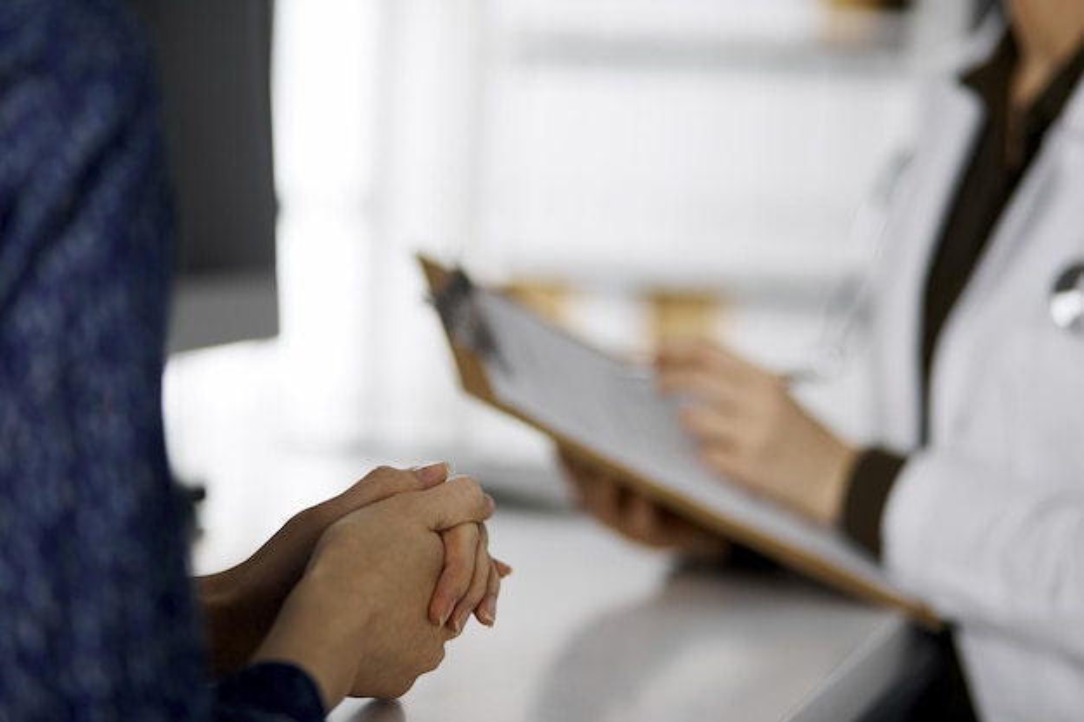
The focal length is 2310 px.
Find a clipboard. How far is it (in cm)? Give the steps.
Location: (632, 433)
Edge pixels: (419, 257), (939, 625)
Size in pixels = √((939 − 419)² + (625 − 257)²) = 637 px
Actual size ≈ 32.2 cm
Depth = focal length × actual size ÷ size in pixels = 2310 × 32.2 ÷ 637 = 116.8 cm
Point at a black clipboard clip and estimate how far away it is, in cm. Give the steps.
Location: (464, 317)
Edge pixels: (445, 281), (506, 369)
Size in pixels = √((506 − 445)² + (369 − 281)²) = 107 px
Actual size ≈ 5.1 cm
Depth = focal length × actual size ÷ size in pixels = 2310 × 5.1 ÷ 107 = 110.1 cm
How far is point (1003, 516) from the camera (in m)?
1.14
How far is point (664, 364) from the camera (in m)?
1.28
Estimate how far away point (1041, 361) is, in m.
1.17
